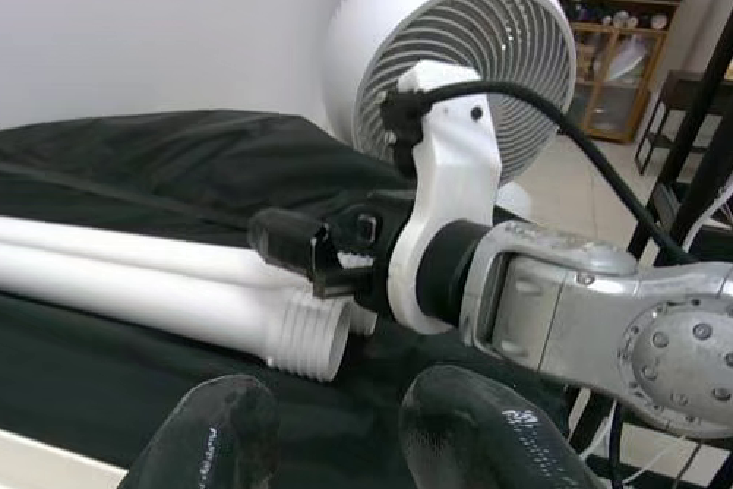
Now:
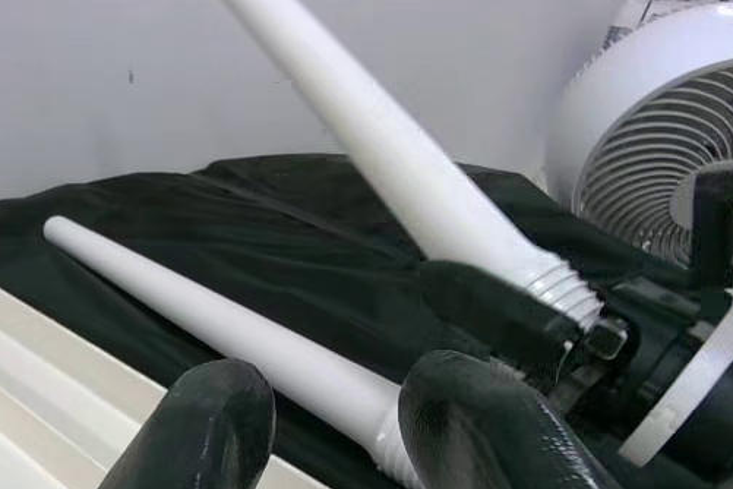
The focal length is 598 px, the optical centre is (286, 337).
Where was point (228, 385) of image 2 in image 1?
on the gripper
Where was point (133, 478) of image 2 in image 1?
on the gripper
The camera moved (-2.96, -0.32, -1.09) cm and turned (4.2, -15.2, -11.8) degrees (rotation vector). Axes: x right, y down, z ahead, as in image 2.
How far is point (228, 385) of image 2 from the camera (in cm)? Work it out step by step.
Match in image 1: it moves with the camera, so can't triangulate
Depth ≈ 8.4 cm
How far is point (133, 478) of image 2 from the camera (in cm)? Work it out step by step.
Match in image 1: it moves with the camera, so can't triangulate
Depth ≈ 6.5 cm
